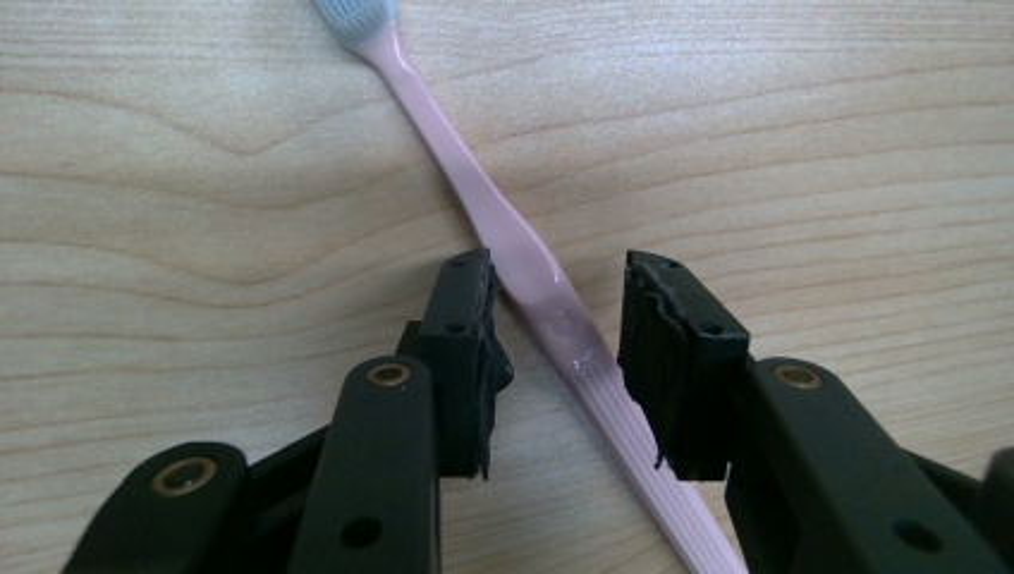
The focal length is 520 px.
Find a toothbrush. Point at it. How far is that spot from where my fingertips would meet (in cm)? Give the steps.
Where the fingertips would meet: pixel (551, 321), depth: about 11.4 cm
Toothbrush: pixel (594, 364), depth: about 11.5 cm
Forward = object depth - fingertip depth = 11.5 - 11.4 = 0.1 cm
Right of the fingertips: about 1.0 cm
Down from the fingertips: about 1.0 cm
Distance = sqrt(forward^2 + right^2 + down^2) = sqrt(0.1^2 + 1.0^2 + 1.0^2) = 1.4 cm
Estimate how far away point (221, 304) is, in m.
0.101
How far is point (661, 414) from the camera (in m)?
0.080
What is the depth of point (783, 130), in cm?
11.7
